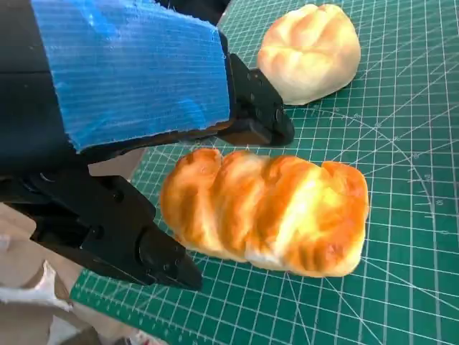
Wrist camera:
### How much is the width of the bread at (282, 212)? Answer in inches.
Approx. 2.1 inches

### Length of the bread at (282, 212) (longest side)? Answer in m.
Approx. 0.104 meters

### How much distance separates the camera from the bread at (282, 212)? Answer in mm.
Approx. 124 millimeters

